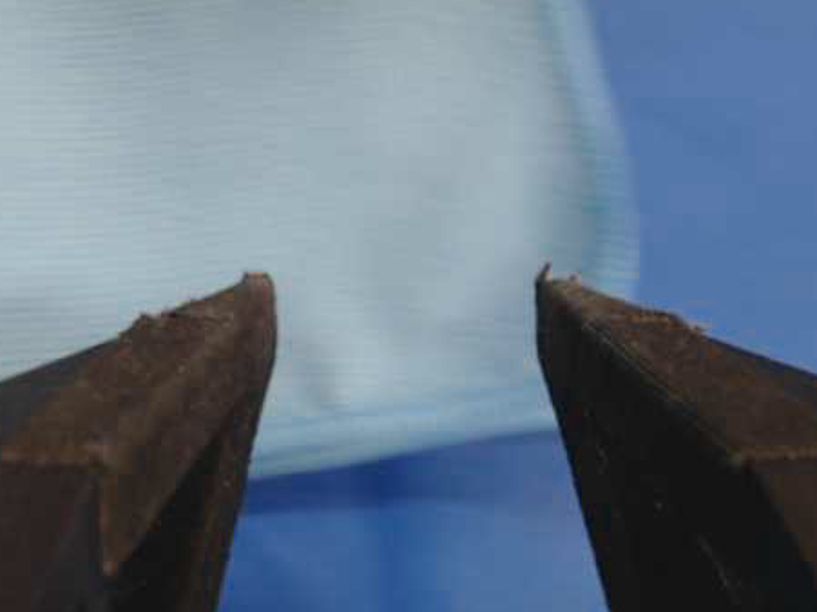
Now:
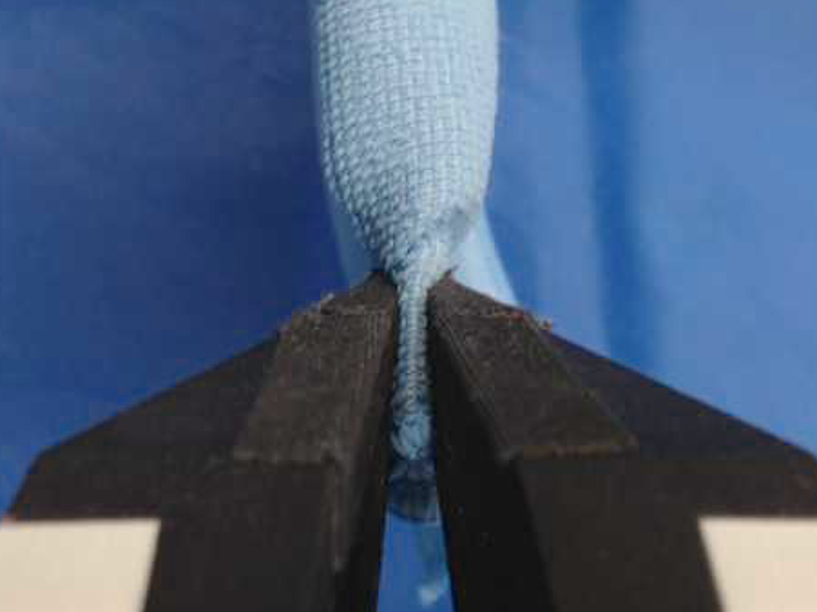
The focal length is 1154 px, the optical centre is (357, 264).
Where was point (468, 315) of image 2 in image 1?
on the gripper
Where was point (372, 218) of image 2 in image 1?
moved
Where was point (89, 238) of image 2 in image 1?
out of view
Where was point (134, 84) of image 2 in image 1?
out of view
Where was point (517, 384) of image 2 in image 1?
on the gripper
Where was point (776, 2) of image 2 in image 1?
out of view
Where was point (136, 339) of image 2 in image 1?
out of view
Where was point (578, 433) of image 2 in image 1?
on the gripper
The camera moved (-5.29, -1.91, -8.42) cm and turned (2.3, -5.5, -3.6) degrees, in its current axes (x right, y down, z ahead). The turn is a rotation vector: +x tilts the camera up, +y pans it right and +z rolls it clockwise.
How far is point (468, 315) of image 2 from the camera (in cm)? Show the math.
Match in image 1: it moves with the camera, so can't triangulate
Estimated depth ≈ 13.0 cm
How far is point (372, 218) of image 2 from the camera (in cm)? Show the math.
Match in image 1: it moved, so can't triangulate
Estimated depth ≈ 15.9 cm
